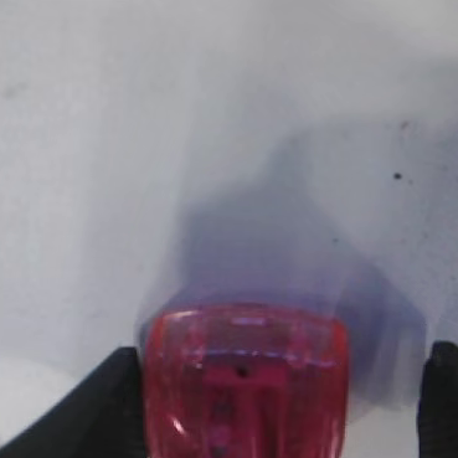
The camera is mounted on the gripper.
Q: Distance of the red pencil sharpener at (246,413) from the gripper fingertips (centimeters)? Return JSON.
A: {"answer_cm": 1.5}
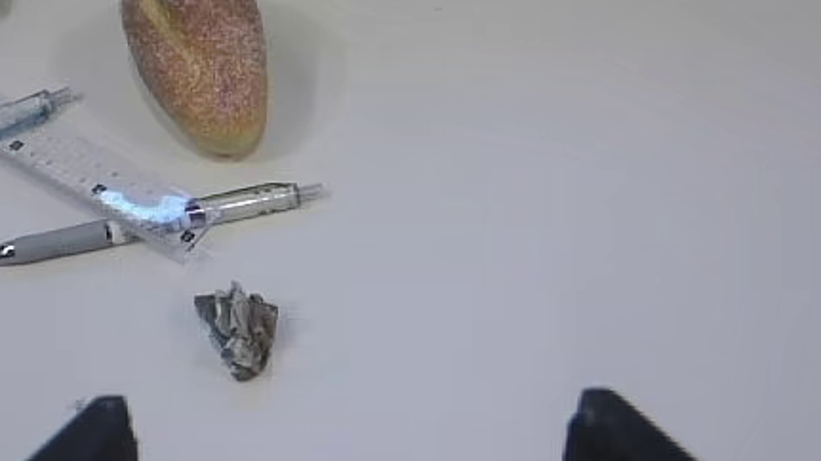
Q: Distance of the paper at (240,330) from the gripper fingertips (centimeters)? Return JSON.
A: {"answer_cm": 24.3}
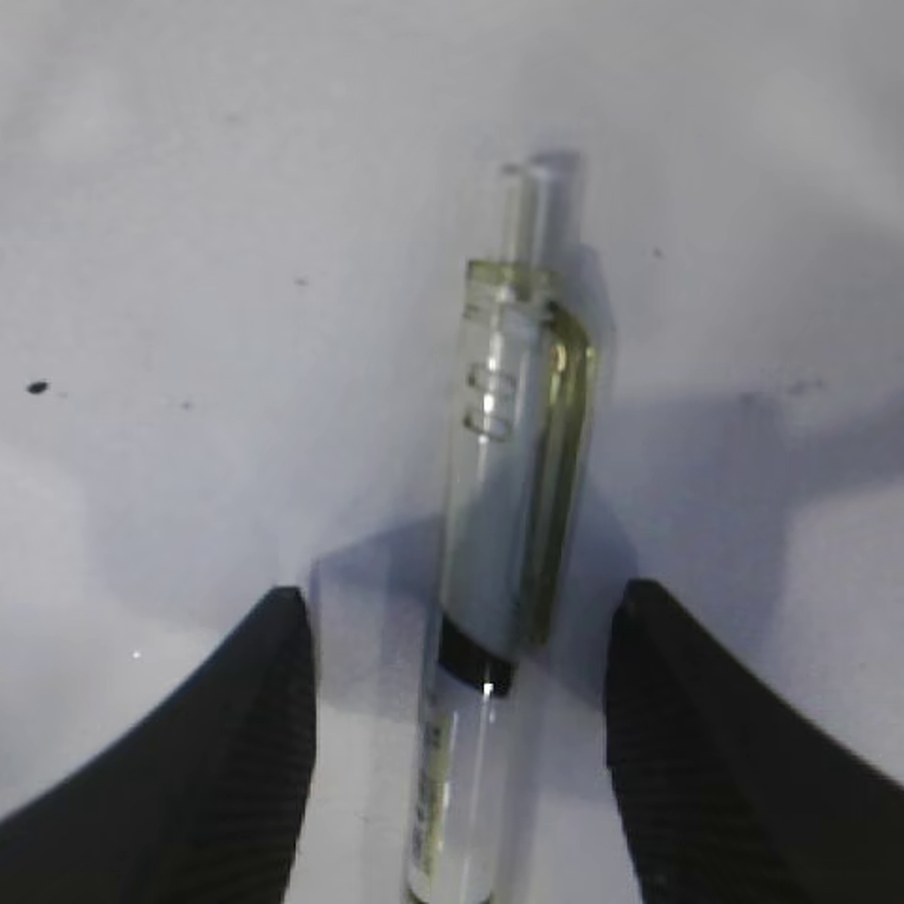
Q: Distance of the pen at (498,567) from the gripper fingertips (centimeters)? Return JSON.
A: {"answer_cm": 1.4}
